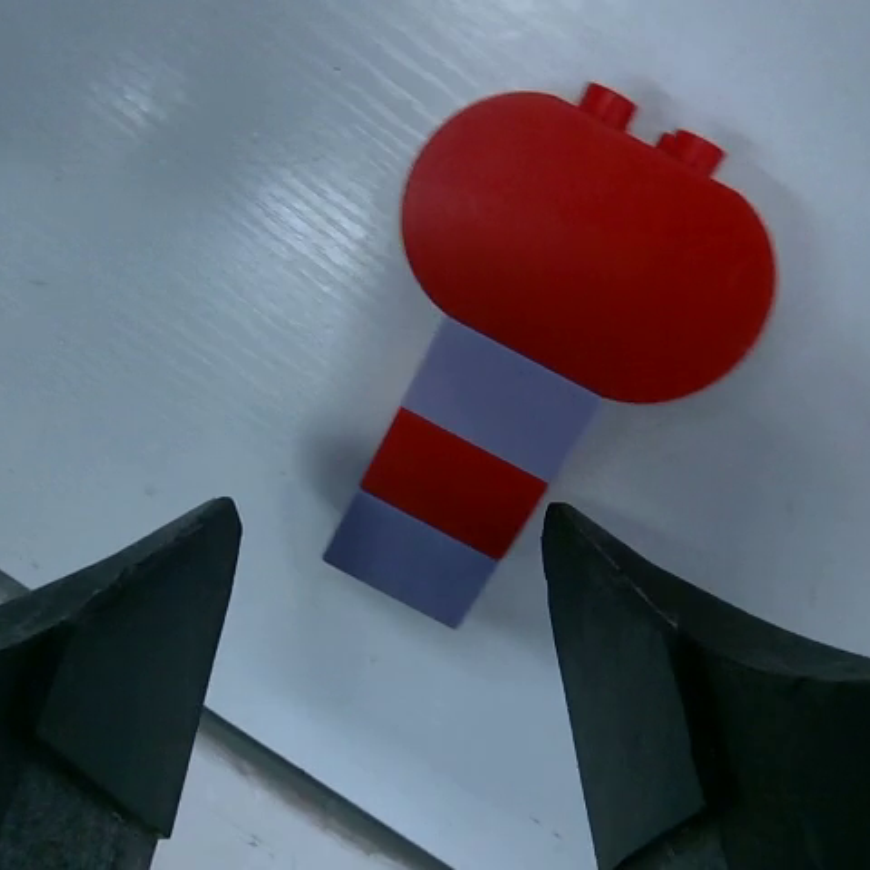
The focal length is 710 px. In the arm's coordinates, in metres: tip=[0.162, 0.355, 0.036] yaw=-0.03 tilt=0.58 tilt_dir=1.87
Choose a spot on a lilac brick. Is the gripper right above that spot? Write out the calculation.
Lilac brick: pixel (381, 544)
Going straight down, the gripper lands at: (387, 519)
Offset right in the image ≈ 0.000 m
Offset up in the image ≈ -0.004 m
Image right, in the arm's axes = (cos(yaw), sin(yaw)) = (cos(-0.03), sin(-0.03)) = (1.000, -0.030)
Image up, in the arm's axes = (-sin(yaw), cos(yaw)) = (0.030, 1.000)
Move = offset right · image right + offset up · image up = 0.000 · (1.000, -0.030) + (-0.004) · (0.030, 1.000) = (0.000, -0.004) m
New position = tip + move = (0.162, 0.355) + (0.000, -0.004) = (0.162, 0.351) m
Length of the move = √(0.000² + (-0.004)²) = 0.004 m
Lined up (within 0.02 m)? 0.004 < 0.02, so yes
